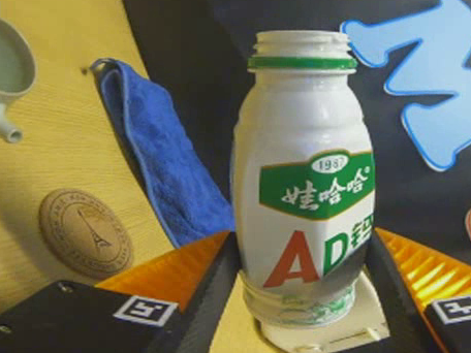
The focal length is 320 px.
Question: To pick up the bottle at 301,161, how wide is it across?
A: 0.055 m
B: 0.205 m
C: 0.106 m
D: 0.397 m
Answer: A

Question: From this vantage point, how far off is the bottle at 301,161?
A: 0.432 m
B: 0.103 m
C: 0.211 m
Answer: B

